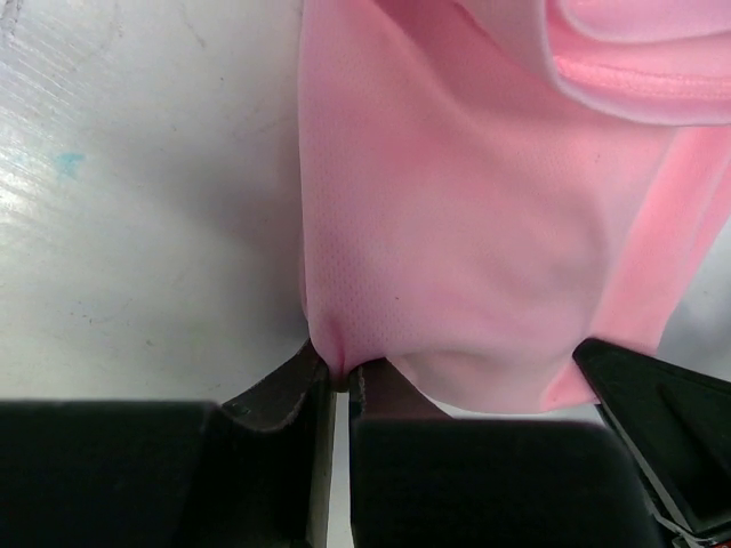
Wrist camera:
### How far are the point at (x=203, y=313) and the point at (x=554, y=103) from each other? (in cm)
12.3

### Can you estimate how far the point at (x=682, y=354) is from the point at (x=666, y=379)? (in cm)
9.7

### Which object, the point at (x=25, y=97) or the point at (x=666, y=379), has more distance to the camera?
point at (x=666, y=379)

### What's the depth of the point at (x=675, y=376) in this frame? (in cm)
19.1

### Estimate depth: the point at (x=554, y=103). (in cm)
13.6

